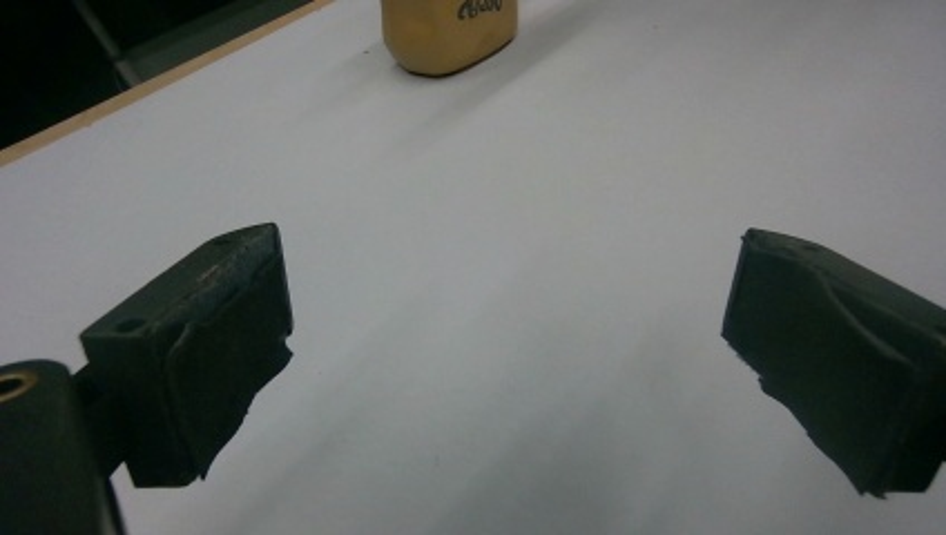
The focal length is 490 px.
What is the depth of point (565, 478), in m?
0.123
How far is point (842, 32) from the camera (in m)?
0.250
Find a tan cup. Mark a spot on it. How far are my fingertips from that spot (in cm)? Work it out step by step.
Where the fingertips would meet: at (516, 276), depth ≈ 11.2 cm
Tan cup: at (445, 34), depth ≈ 26.7 cm
Ahead = object depth - fingertip depth = 26.7 - 11.2 = 15.5 cm
Right of the fingertips ≈ -2.5 cm
Down from the fingertips ≈ -13.1 cm
Straight-line distance = √(ahead² + right² + down²) = √(15.5² + (-2.5)² + (-13.1)²) = 20.4 cm
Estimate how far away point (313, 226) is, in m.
0.214
